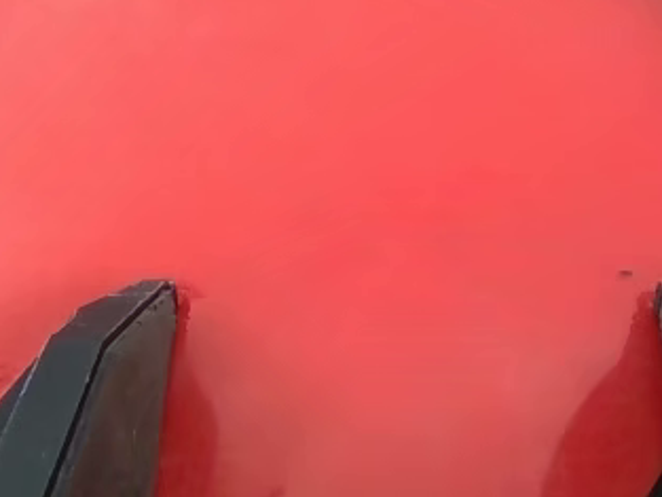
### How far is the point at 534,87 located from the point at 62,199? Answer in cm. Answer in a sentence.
In the real scene, the point at 534,87 and the point at 62,199 are separated by 7.9 centimetres, point to point.

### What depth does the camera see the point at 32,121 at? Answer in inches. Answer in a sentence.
In this image, the depth of the point at 32,121 is roughly 5.4 inches.

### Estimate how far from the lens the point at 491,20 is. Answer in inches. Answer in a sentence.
Seen from the camera, the point at 491,20 lies at a depth of 5.7 inches.

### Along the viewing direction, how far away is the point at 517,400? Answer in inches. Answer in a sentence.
In this image, the depth of the point at 517,400 is roughly 4.8 inches.

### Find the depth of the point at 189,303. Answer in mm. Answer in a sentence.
The distance between the lens and the point at 189,303 is 126 millimetres.

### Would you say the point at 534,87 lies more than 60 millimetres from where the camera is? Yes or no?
yes

